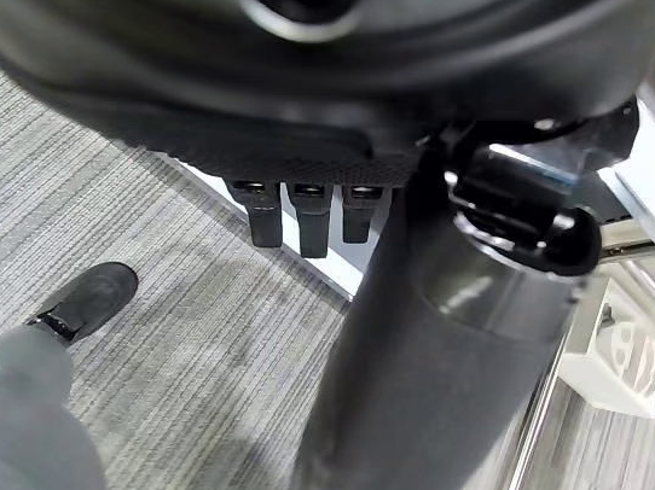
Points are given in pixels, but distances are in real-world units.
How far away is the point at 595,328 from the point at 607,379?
13.1 cm

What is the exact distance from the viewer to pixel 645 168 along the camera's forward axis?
0.857 ft

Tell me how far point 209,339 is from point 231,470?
202 mm

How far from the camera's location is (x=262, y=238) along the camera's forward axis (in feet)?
0.584

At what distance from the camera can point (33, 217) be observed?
56.1 cm

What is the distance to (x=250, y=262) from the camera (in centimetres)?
64.4

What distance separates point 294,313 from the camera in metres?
0.652

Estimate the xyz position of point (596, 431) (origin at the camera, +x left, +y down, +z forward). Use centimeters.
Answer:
(-64.9, 45.1, 82.6)

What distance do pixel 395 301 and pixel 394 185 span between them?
29 mm

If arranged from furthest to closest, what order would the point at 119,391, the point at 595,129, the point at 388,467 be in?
1. the point at 119,391
2. the point at 388,467
3. the point at 595,129

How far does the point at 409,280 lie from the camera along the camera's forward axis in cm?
7.0

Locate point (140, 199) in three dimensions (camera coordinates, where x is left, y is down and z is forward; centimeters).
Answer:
(29.2, -7.1, 60.7)

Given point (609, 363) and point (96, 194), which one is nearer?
point (96, 194)

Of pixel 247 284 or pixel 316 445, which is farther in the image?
pixel 247 284

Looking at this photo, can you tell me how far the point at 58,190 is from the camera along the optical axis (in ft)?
1.895

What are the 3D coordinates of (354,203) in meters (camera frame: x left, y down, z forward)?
(-0.010, -0.015, 0.134)

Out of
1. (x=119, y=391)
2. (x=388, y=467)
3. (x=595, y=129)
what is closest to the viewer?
(x=595, y=129)

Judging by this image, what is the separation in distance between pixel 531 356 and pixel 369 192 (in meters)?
0.073

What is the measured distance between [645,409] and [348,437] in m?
1.006

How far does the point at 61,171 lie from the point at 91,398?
0.334 meters

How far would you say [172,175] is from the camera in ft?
2.071

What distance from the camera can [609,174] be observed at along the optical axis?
0.280 m

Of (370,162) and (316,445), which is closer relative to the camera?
(370,162)
